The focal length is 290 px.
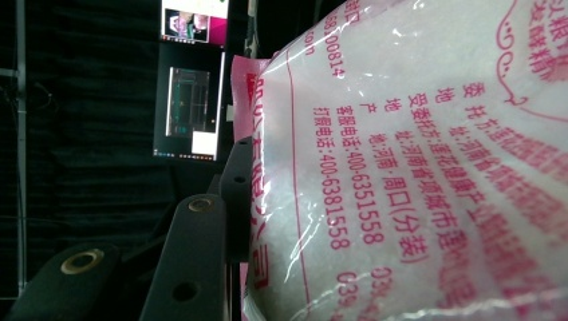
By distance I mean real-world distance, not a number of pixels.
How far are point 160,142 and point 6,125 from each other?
128.1cm

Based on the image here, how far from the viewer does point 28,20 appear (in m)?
2.179

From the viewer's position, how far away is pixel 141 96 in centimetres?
239.7

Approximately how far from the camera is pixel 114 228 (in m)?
2.486

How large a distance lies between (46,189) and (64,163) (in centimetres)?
25.7

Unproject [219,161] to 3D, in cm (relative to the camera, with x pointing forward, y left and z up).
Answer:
(211.2, 47.1, -0.3)

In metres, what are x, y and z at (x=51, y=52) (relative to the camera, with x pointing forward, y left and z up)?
(2.229, 1.797, 0.836)

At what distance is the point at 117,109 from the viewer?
2.372m

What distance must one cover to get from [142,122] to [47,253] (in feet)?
4.485

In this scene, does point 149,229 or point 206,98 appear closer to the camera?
point 206,98

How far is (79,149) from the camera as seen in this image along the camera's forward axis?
2.349 meters

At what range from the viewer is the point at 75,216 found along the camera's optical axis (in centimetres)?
241.6

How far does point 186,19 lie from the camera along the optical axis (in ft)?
6.781

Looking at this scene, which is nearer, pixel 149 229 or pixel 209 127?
pixel 209 127

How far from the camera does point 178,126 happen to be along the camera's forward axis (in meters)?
2.046

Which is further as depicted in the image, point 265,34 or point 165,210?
point 165,210

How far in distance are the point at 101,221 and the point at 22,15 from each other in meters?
1.680
